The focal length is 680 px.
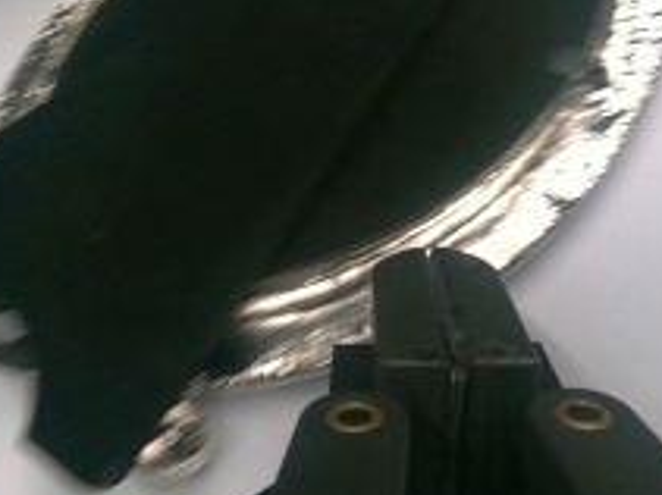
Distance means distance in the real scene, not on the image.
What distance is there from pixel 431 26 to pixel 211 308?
3.02 inches

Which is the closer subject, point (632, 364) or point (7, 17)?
point (632, 364)

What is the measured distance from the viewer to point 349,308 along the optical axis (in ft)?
0.332

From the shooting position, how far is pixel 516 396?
0.073 meters

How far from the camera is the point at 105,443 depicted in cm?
9.6

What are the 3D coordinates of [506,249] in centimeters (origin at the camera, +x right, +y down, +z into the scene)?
(2.8, 0.0, 10.5)

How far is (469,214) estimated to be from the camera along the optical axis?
0.364 ft

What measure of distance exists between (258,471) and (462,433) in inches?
1.20

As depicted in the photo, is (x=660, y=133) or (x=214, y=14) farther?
(x=214, y=14)

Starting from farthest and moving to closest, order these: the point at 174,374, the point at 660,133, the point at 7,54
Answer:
the point at 7,54
the point at 660,133
the point at 174,374

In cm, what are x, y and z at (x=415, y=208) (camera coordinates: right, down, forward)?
(1.4, -0.6, 11.4)

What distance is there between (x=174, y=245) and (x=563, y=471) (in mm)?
83

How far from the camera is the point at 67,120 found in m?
0.150

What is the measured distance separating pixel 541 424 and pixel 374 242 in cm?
5.0

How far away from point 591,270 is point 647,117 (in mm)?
39

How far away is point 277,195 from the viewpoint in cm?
12.5

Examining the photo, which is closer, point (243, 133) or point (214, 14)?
point (243, 133)

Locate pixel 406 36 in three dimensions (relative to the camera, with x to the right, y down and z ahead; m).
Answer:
(0.016, -0.044, 0.143)

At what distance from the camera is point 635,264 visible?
11.8 centimetres

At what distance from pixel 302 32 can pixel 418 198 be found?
0.065m

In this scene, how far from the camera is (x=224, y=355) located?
0.338ft

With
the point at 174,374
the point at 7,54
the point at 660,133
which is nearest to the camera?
the point at 174,374

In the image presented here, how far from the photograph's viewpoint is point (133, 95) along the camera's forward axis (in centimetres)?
15.4
